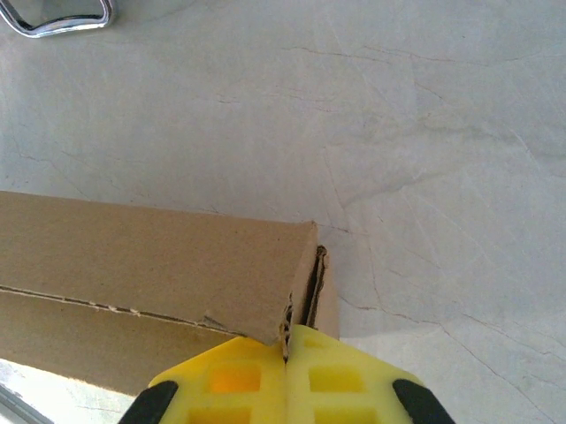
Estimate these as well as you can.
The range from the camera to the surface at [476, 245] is 211 mm.
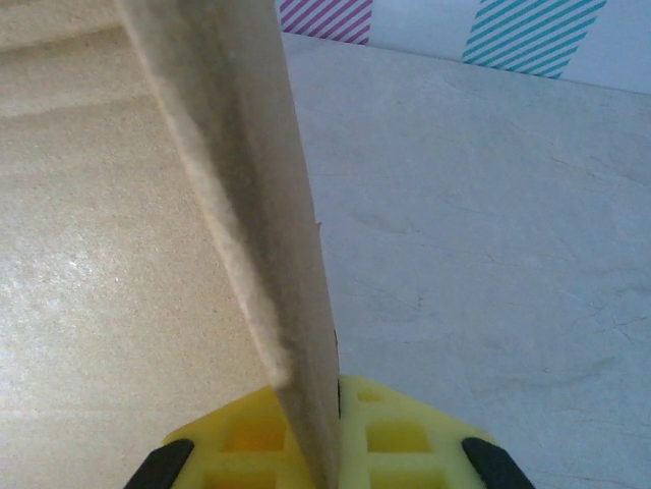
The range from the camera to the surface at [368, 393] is 80 mm.
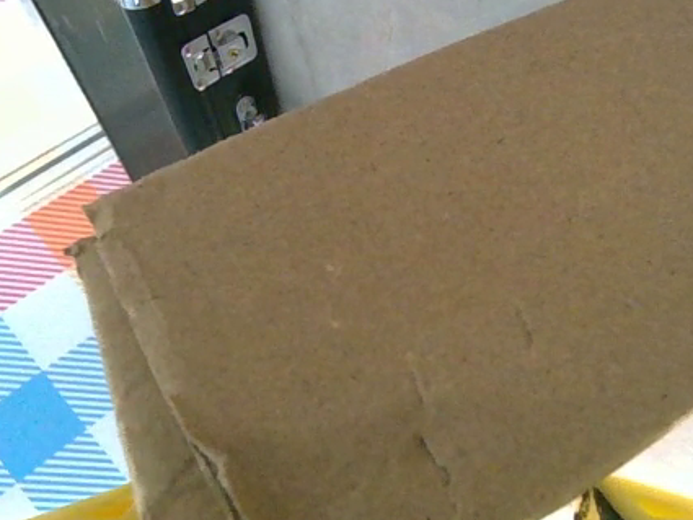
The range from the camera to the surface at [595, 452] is 67 mm.
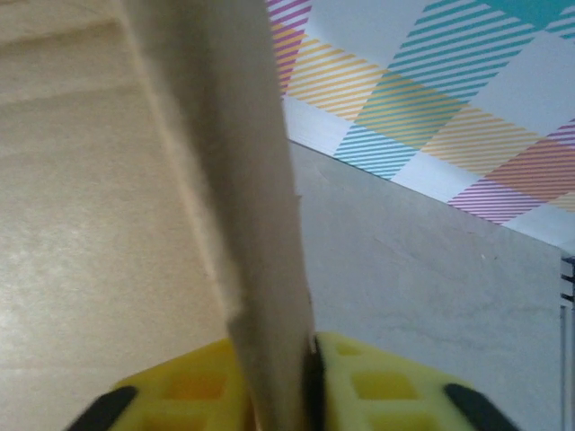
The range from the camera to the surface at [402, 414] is 58 mm.
